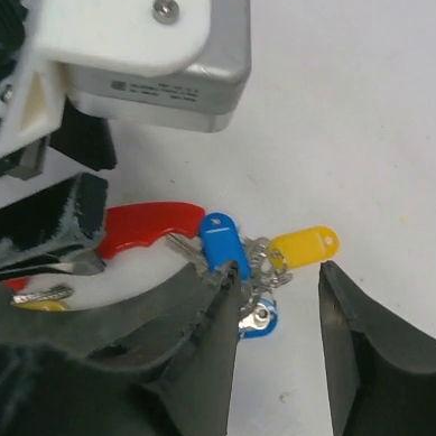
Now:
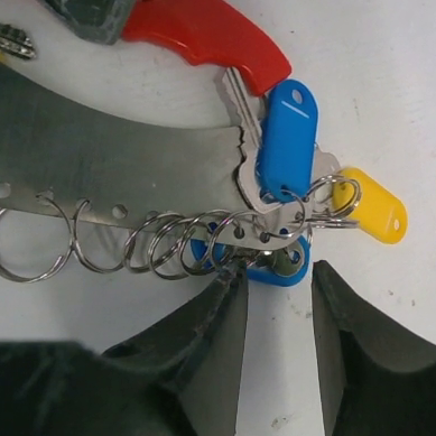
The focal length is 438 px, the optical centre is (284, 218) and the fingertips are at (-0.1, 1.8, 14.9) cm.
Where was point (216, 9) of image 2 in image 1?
[144, 211]
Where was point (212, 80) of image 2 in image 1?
[165, 245]
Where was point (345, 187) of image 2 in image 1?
[274, 257]
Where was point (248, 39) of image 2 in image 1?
[171, 213]
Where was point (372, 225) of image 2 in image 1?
[310, 257]
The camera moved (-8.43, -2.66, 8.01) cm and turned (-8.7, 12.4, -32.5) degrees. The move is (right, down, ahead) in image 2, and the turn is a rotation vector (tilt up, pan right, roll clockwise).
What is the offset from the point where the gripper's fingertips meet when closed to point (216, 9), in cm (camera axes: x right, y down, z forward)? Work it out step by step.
Match in image 1: (144, 211)
Lens distortion: small
Without the rotation = (144, 211) rotated by (8.7, -12.4, 32.5) degrees = (79, 31)
Parallax in x = 79 - 216 = -137 px
Pixels from centre = 79 - 284 = -205 px
Depth = (focal length · move right - pixels from centre · move ahead) / parallax = (438 · (-8.43) - (-205) · 8.01) / (-137) = (-3692.34 - (-1642.05)) / (-137) = -2050.29 / (-137) = 15.0 cm
Right of the camera = (x - centre x) · depth / focal length = (216 - 284) · 15.0 / 438 = -2.3 cm
Down from the camera = (y - centre y) · depth / focal length = (9 - 218) · 15.0 / 438 = -7.2 cm
Offset = (right, down, depth) - fingertips = (-2.3, -7.2, 15.0) - (-0.1, 1.8, 14.9) = (-2.2, -9.0, 0.1) cm
Between the fingers? no
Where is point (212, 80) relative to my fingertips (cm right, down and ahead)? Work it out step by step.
Match in image 1: (165, 245)
Lens distortion: small
Without the rotation = (165, 245) rotated by (8.7, -12.4, 32.5) degrees = (82, 78)
Parallax in x = 82 - 212 = -130 px
Pixels from centre = 82 - 284 = -202 px
Depth = (focal length · move right - pixels from centre · move ahead) / parallax = (438 · (-8.43) - (-202) · 8.01) / (-130) = (-3692.34 - (-1618.02)) / (-130) = -2074.32 / (-130) = 16.0 cm
Right of the camera = (x - centre x) · depth / focal length = (212 - 284) · 16.0 / 438 = -2.6 cm
Down from the camera = (y - centre y) · depth / focal length = (80 - 218) · 16.0 / 438 = -5.0 cm
Offset = (right, down, depth) - fingertips = (-2.6, -5.0, 16.0) - (-0.1, 1.8, 14.9) = (-2.5, -6.8, 1.1) cm
Between the fingers? no
